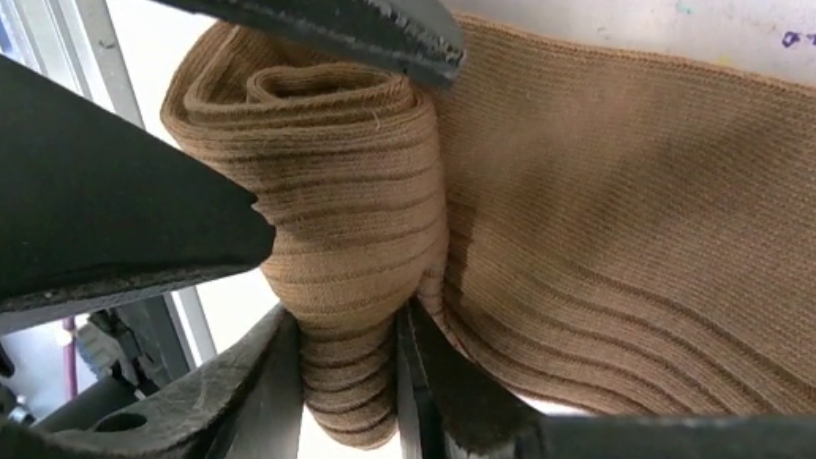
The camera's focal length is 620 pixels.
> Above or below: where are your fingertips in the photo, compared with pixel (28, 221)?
below
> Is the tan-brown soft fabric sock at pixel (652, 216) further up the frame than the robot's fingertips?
yes
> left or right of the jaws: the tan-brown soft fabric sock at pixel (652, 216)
right
